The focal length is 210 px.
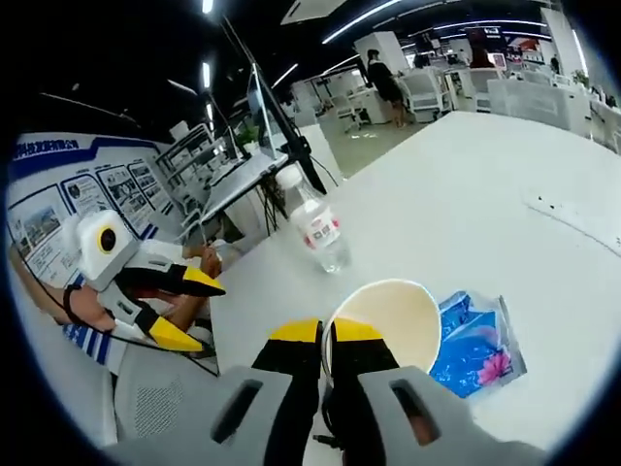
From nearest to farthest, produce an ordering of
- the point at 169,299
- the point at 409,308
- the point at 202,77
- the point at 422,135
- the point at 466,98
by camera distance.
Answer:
1. the point at 409,308
2. the point at 169,299
3. the point at 422,135
4. the point at 202,77
5. the point at 466,98

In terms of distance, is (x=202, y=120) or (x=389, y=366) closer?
(x=389, y=366)

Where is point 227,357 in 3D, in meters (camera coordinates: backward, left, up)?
(-0.268, 0.156, -0.220)

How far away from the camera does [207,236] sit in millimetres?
1871

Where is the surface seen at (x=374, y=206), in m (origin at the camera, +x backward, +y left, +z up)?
(-0.423, -0.114, 0.044)

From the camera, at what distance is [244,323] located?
31.9cm

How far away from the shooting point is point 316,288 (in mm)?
319

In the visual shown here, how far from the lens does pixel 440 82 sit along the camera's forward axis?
1919mm

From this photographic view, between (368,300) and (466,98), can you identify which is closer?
(368,300)

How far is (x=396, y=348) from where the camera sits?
0.339ft

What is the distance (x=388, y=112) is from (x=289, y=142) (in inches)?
146.20

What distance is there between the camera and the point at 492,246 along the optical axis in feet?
0.721

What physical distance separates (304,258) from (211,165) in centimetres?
495.1

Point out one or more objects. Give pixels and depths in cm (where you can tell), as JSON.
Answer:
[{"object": "packet", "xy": [475, 342], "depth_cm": 12.6}, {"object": "water bottle", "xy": [310, 219]}]

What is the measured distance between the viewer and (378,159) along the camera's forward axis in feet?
1.955

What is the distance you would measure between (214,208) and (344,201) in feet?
1.026

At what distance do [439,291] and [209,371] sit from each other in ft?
1.211

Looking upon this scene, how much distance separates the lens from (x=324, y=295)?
301mm
